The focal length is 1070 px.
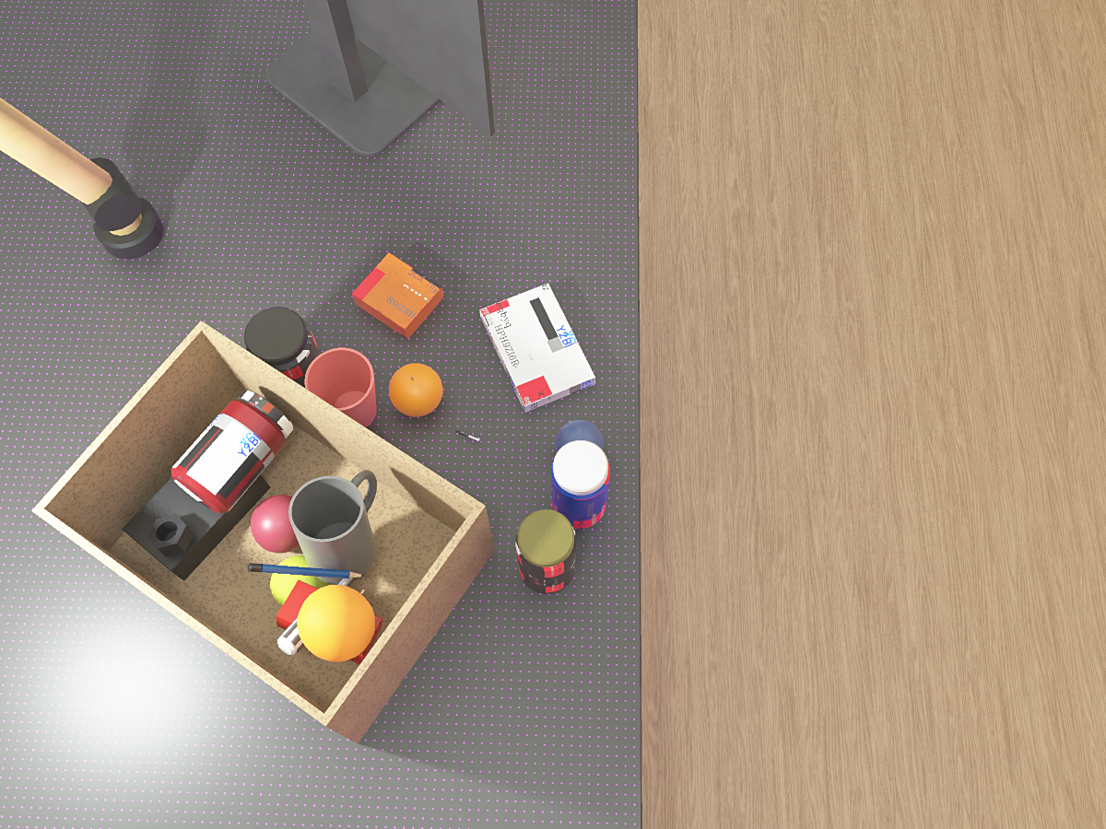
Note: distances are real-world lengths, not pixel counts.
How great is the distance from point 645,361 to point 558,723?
40.63 inches

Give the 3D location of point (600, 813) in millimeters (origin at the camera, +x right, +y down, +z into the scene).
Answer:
(50, 422, 1131)

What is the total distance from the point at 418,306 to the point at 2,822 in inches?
28.75

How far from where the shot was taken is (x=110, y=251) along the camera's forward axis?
1.377 meters

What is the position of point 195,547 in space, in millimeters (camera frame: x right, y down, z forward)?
(-400, 149, 1199)

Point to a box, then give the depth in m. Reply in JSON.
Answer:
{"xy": [398, 296], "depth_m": 1.336}

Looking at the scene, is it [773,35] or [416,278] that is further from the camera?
[773,35]

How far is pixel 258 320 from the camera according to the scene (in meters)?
1.237

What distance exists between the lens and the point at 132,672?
1190 millimetres

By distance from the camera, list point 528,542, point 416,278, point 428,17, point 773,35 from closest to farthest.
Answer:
point 528,542 < point 428,17 < point 416,278 < point 773,35

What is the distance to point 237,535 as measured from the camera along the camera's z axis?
124.6cm

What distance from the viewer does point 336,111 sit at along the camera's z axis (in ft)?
4.815

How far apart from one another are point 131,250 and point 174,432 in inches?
11.50

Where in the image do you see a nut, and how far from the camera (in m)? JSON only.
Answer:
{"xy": [164, 530], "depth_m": 1.189}

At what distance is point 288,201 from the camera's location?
1.425m

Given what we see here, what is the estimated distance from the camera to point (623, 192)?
4.680 ft

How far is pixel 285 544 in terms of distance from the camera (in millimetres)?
1193

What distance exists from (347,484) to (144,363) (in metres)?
0.396

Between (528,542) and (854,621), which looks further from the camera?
(854,621)
